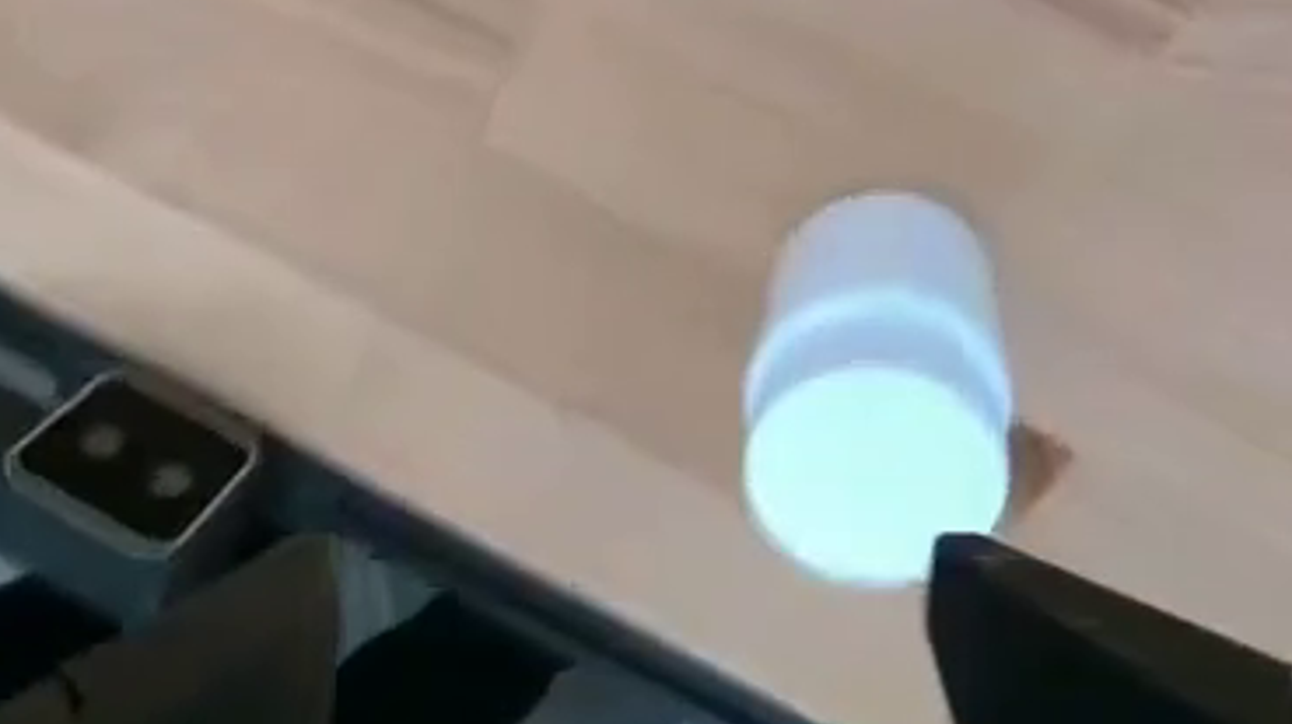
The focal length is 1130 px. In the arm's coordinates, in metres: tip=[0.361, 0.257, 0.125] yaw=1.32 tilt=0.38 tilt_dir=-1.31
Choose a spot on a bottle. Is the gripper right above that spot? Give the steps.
Bottle: at (877, 393)
Where the gripper would land: (794, 161)
Gap right in the image ≈ 0.020 m
Gap up in the image ≈ -0.006 m
Image right, in the arm's axes = (cos(yaw), sin(yaw)) = (cos(1.32), sin(1.32)) = (0.248, 0.969)
Image up, in the arm's axes = (-sin(yaw), cos(yaw)) = (-0.969, 0.248)
Move = gap right × image right + gap up × image up = 0.020 × (0.248, 0.969) + (-0.006) × (-0.969, 0.248) = (0.011, 0.018) m
New position = tip + move = (0.361, 0.257) + (0.011, 0.018) = (0.372, 0.275) m
Distance to move = √(0.011² + 0.018²) = 0.021 m
Lined up (within 0.02 m)? 0.021 ≥ 0.02, so no
